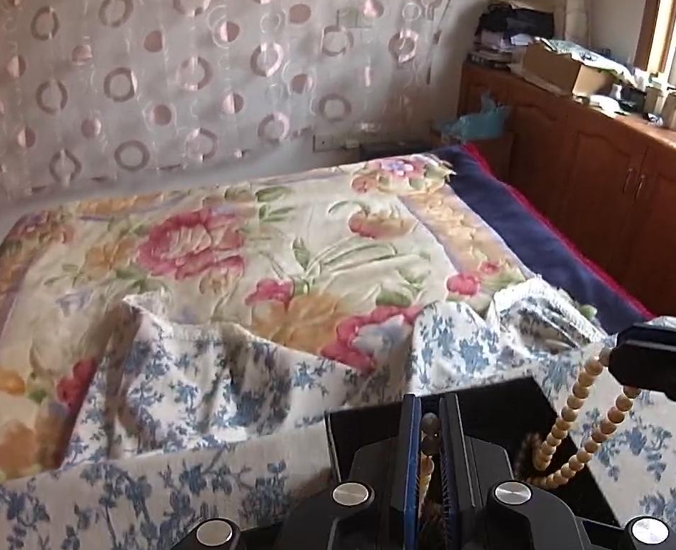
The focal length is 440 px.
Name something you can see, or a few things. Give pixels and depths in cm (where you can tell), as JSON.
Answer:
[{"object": "bed", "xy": [259, 241], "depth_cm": 100.8}, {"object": "wooden bead necklace", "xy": [581, 419]}, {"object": "blue-flowered cloth", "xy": [145, 497], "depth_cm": 23.7}, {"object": "black jewelry box", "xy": [360, 427], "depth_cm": 22.5}]

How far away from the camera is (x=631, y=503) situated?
0.21m

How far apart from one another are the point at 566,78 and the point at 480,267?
3.407ft

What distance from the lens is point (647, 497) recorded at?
0.687 ft

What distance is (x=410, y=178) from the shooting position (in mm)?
1254

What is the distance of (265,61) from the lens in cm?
170.4

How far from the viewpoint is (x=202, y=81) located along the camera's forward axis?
1.67m

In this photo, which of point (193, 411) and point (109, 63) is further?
point (109, 63)

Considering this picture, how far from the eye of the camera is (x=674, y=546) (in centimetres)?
4.6

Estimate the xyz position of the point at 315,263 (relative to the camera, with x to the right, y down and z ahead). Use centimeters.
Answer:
(-4.9, -2.3, 92.7)

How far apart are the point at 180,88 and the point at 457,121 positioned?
116.6 cm

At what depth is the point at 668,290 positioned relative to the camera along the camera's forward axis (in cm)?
112.9

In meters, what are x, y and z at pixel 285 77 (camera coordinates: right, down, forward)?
(-0.257, -0.850, 1.771)

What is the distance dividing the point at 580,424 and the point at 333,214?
0.89 metres

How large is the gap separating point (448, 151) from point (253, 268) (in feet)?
2.66

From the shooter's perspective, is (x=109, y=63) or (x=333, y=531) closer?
(x=333, y=531)

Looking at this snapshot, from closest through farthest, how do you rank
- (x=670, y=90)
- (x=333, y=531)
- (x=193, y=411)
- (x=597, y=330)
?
(x=333, y=531) < (x=193, y=411) < (x=597, y=330) < (x=670, y=90)

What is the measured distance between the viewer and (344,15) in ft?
5.47
